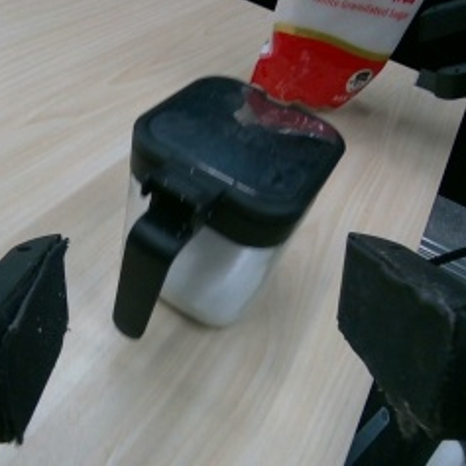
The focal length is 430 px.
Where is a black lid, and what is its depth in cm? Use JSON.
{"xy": [250, 146], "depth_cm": 16.7}
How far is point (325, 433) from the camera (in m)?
0.187
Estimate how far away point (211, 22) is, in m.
0.464
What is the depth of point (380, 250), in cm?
8.9
